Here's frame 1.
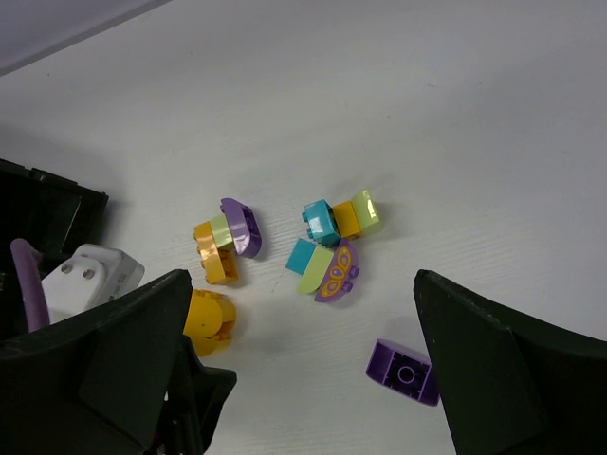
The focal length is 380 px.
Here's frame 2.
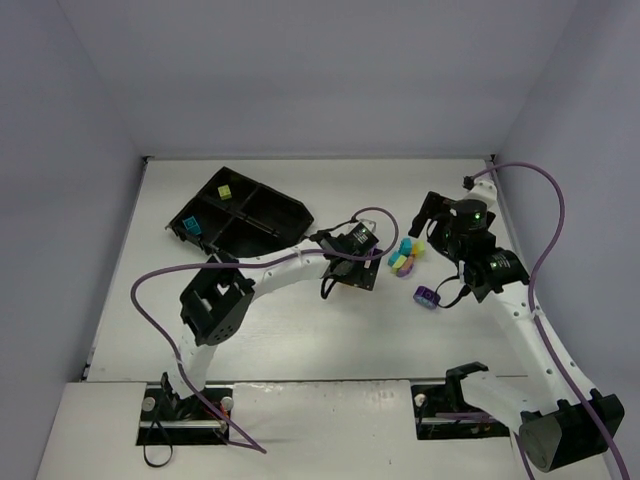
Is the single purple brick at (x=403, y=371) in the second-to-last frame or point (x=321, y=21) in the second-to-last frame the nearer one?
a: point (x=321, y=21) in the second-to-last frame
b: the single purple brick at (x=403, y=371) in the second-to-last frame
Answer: b
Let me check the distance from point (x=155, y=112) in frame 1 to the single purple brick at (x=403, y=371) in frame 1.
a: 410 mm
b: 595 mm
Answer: a
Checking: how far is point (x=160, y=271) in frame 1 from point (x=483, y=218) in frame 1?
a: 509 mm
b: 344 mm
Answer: b
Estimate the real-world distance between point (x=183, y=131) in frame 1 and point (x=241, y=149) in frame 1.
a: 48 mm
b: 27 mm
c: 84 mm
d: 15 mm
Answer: c
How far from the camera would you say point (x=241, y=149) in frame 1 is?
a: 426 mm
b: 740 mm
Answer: a
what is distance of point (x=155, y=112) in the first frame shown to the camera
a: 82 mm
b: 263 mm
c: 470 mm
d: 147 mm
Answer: c
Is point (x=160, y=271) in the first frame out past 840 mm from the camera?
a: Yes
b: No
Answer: b
